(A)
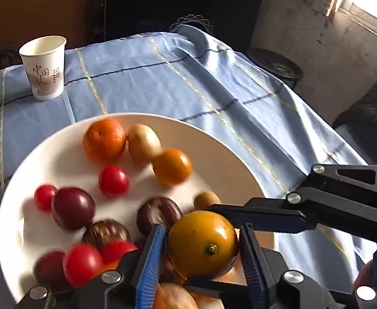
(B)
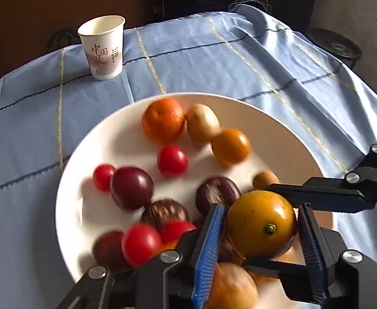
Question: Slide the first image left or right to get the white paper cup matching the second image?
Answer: Right

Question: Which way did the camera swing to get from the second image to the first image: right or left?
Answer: Right

